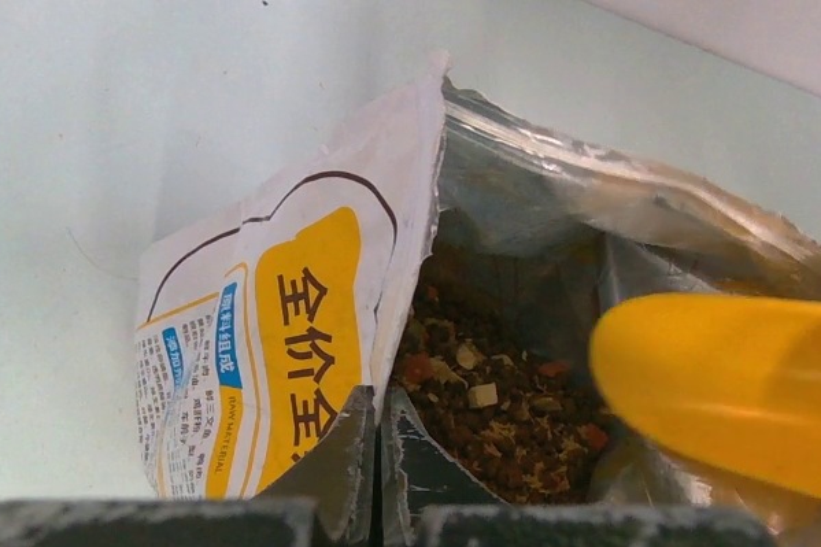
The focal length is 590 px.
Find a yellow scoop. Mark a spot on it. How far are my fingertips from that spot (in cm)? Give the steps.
Where the fingertips would meet: pixel (381, 405), depth ≈ 14.9 cm
Yellow scoop: pixel (797, 391), depth ≈ 16.7 cm
Ahead = object depth − fingertip depth = 16.7 − 14.9 = 1.8 cm
Right of the fingertips ≈ 11.9 cm
Down from the fingertips ≈ -0.1 cm
Straight-line distance = √(ahead² + right² + down²) = √(1.8² + 11.9² + (-0.1)²) = 12.0 cm
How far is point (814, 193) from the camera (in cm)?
68.6
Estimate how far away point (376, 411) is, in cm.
12.6
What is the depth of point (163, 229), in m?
0.40
